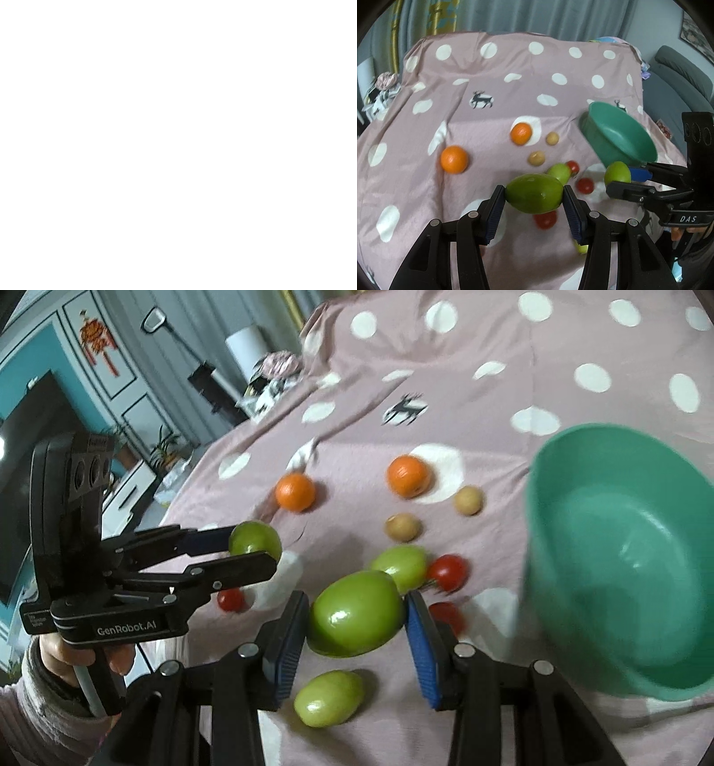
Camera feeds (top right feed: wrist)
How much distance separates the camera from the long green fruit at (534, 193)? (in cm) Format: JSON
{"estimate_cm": 10.0}
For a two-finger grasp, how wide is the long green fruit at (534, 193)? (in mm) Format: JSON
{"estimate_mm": 34}
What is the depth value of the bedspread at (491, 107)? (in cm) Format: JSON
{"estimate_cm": 32.7}
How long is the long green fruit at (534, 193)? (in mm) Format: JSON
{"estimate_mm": 48}
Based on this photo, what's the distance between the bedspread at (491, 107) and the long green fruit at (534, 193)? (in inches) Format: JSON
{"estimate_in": 11.5}
